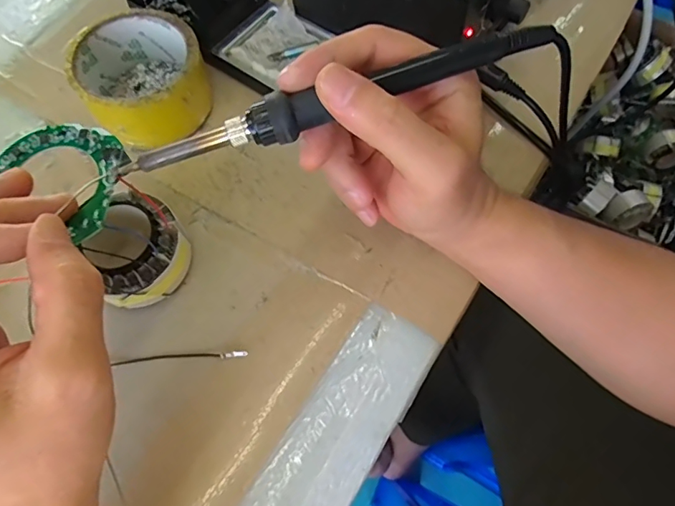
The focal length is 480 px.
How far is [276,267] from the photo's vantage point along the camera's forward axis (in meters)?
0.308

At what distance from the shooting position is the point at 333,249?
1.024ft

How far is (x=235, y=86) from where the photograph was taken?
366 millimetres

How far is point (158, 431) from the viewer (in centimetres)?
27.0

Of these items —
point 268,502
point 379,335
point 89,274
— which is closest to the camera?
point 89,274

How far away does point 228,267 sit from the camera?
1.013 feet

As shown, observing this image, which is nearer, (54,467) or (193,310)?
(54,467)

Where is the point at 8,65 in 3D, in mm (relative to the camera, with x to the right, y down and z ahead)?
(-258, -147, 379)

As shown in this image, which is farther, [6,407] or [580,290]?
[580,290]

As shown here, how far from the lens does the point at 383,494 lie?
0.902 metres

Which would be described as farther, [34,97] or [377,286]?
[34,97]

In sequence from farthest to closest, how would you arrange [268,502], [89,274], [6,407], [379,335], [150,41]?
[150,41], [379,335], [268,502], [89,274], [6,407]

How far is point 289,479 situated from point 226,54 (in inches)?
11.49

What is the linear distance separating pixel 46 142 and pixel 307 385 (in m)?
0.183

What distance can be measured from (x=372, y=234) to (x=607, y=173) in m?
0.611

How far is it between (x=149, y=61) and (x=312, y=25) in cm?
12.8

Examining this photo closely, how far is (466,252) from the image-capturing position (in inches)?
10.60

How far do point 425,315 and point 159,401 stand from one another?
0.540ft

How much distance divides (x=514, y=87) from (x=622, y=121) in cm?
63.2

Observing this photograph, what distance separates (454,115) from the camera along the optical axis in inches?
8.79

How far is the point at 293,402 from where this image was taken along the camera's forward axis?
27.6 cm

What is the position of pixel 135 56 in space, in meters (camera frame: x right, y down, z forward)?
(-0.153, -0.148, 0.365)

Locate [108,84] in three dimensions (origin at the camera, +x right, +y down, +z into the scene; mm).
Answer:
(-171, -126, 361)
